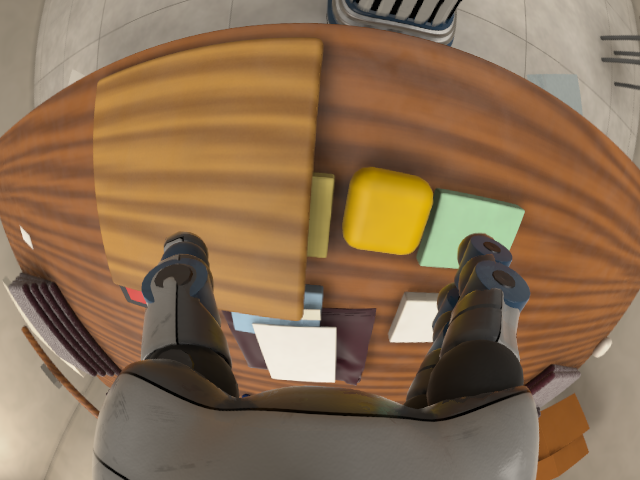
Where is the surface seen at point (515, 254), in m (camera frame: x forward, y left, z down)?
(0.298, -0.310, 0.023)

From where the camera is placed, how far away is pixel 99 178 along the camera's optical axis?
0.23 m

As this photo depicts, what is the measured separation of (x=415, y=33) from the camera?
1.772 feet

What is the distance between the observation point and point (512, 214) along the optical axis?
0.24 m

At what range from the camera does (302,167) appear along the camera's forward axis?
0.22 meters

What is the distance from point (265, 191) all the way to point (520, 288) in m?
0.22

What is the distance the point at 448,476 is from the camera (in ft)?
0.06

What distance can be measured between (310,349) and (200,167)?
1.031 feet

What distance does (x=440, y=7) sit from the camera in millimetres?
392

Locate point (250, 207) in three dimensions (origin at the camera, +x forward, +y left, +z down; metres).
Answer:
(0.238, 0.070, -0.033)

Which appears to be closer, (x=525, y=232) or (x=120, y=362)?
(x=525, y=232)

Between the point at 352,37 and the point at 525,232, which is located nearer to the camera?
the point at 352,37

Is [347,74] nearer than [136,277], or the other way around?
[347,74]

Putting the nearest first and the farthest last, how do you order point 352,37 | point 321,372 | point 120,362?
point 352,37
point 321,372
point 120,362

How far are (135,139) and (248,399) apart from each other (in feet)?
1.02

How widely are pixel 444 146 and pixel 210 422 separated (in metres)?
0.29

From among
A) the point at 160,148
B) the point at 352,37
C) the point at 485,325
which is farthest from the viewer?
the point at 160,148

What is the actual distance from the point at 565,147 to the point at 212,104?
46.6cm

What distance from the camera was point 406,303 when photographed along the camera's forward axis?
1.070ft

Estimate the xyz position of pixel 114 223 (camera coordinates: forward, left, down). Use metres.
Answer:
(0.254, 0.286, -0.023)

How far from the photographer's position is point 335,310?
365mm

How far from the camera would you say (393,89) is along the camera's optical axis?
0.698 feet

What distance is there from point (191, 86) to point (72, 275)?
0.64 m
